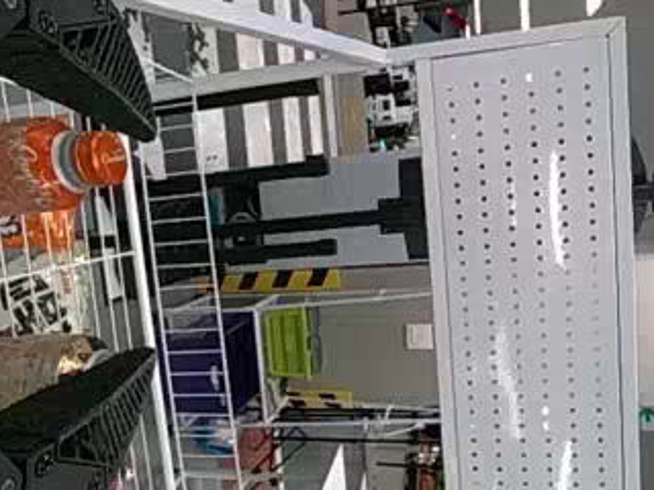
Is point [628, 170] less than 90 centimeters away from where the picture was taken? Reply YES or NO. YES
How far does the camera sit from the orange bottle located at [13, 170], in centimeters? ~28.5 centimeters
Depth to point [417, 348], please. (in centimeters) ~215.3 centimeters
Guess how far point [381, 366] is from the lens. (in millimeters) ~2215 millimeters
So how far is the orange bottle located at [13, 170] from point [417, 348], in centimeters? ~205.2 centimeters
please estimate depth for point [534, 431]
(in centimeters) ~46.0 centimeters
